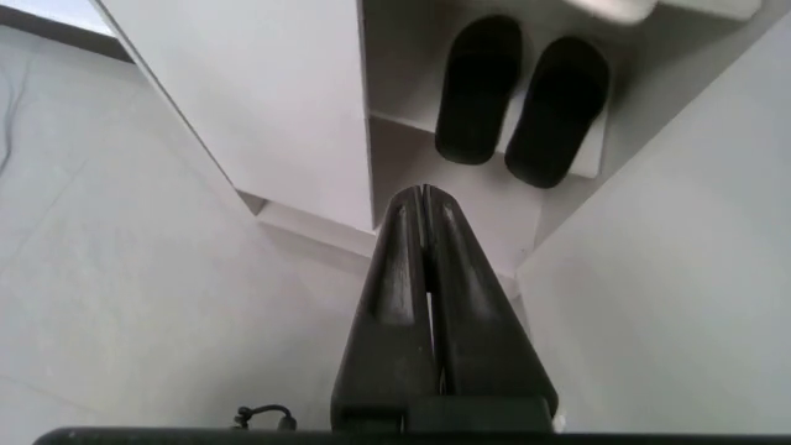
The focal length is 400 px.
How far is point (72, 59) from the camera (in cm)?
106.6
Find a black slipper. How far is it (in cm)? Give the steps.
Location: (570, 84)
Endpoints: (533, 184), (585, 44)
Apparent size = √((585 − 533)² + (184 − 44)²) = 149 px
Real size ≈ 16.9 cm
Depth = focal length × real size ÷ apparent size = 400 × 16.9 ÷ 149 = 45.4 cm
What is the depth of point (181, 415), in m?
0.79
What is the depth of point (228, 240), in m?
0.88
